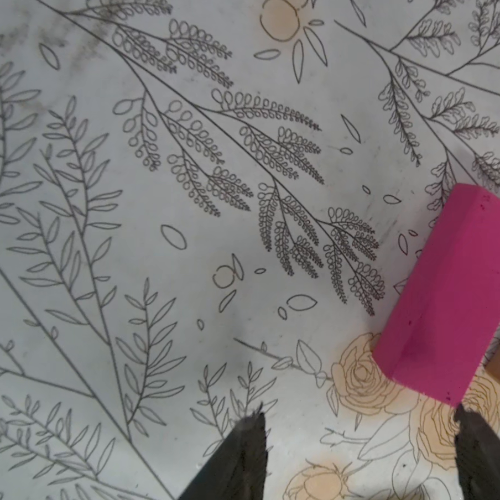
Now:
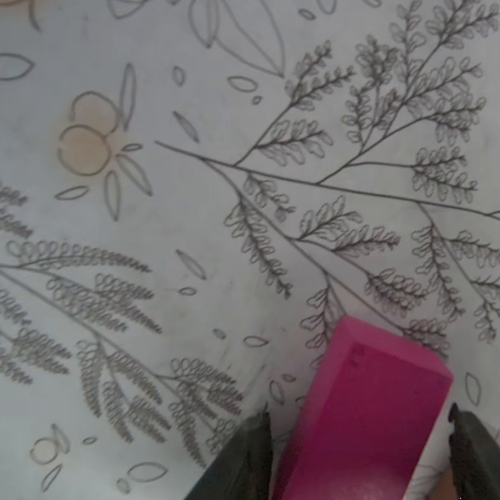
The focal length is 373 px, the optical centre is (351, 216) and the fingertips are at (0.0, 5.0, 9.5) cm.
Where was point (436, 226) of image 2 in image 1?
out of view
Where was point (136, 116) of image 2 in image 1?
out of view
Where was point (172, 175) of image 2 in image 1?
[344, 51]
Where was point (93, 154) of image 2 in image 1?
[287, 23]
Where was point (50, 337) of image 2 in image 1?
[238, 176]
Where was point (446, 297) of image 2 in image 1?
out of view
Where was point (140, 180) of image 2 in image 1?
[320, 51]
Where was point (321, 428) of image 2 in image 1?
[449, 268]
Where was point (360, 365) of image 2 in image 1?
[486, 209]
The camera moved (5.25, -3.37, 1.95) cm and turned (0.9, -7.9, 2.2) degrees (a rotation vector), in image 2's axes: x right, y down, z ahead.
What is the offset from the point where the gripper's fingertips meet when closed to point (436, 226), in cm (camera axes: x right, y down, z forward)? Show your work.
Same point in image 1: out of view, so can't triangulate
Estimated depth ≈ 10.0 cm
Right of the camera = (x - centre x) × depth / focal length = (436 - 351) × 10.0 / 373 = 2.3 cm
Down from the camera = (y - centre y) × depth / focal length = (226 - 216) × 10.0 / 373 = 0.3 cm
Offset = (right, down, depth) - fingertips = (2.3, 0.3, 10.0) - (0.0, 5.0, 9.5) = (2.3, -4.7, 0.5) cm
If I closed now, would that point be between the fingertips? no
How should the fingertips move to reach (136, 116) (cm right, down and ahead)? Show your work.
Same point in image 1: out of view, so can't triangulate
Estimated depth ≈ 8.4 cm
Right of the camera = (x - centre x) × depth / focal length = (136 - 351) × 8.4 / 373 = -4.8 cm
Down from the camera = (y - centre y) × depth / focal length = (116 - 216) × 8.4 / 373 = -2.3 cm
Offset = (right, down, depth) - fingertips = (-4.8, -2.3, 8.4) - (0.0, 5.0, 9.5) = (-4.8, -7.3, -1.1) cm
If I closed now, would that point be between the fingertips? no
